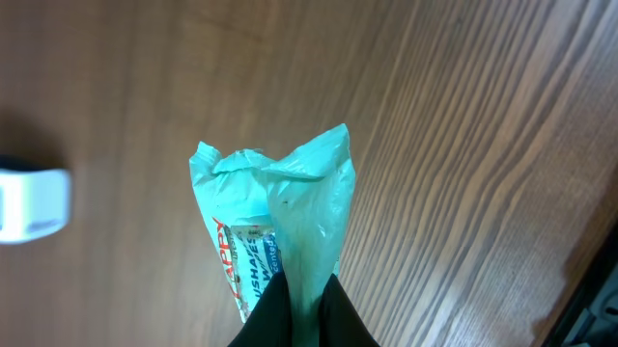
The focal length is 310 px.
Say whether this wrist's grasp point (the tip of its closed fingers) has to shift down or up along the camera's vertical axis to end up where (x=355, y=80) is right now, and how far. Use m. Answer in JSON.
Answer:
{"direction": "up", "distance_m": 0.123}

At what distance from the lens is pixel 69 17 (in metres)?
0.350

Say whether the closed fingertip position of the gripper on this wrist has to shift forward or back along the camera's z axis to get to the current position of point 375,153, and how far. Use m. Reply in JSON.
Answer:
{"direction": "forward", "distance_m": 0.215}

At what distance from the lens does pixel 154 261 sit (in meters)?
0.402

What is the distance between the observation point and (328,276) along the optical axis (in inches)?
3.33

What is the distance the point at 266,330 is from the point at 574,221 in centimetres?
33.9

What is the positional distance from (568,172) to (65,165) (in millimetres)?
557

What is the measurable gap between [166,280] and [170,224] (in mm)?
81

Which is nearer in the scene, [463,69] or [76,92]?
[463,69]

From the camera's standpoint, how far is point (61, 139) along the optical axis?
39.0 centimetres

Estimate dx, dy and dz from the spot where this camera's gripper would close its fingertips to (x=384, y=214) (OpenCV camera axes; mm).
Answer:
(81, 8, 227)

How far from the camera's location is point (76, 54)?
35.9 centimetres

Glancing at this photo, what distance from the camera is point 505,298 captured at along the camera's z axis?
0.315m

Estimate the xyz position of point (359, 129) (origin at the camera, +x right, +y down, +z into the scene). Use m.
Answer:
(0.053, -0.042, 0.308)

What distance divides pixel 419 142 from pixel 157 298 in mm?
382

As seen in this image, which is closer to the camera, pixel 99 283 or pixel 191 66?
pixel 191 66

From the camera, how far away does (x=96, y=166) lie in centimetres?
38.8

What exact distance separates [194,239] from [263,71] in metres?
0.215

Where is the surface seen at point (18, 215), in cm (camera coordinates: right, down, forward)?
(-32.9, 4.9, 35.5)

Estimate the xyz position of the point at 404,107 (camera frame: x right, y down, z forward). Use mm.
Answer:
(92, -62, 295)

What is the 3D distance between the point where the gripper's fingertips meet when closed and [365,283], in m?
0.272

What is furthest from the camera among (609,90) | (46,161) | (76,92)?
(46,161)

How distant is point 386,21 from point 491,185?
0.181 m

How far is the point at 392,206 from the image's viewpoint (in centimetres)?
31.8

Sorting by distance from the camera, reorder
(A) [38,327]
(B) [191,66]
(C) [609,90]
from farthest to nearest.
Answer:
(A) [38,327], (B) [191,66], (C) [609,90]

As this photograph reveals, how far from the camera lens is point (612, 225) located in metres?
0.279

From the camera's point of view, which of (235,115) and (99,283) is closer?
(235,115)
